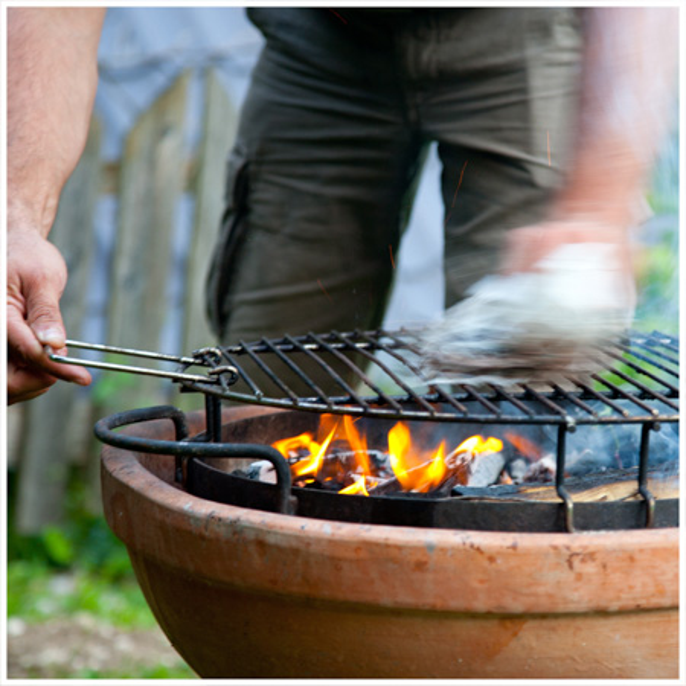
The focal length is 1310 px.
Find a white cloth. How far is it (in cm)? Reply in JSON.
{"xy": [532, 320], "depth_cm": 113.3}
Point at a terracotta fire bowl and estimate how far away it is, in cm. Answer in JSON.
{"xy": [386, 587], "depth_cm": 106.9}
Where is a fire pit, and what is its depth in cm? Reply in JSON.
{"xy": [403, 543], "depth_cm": 106.1}
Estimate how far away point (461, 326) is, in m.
1.180
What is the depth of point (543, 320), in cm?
113.0
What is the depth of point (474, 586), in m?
1.059
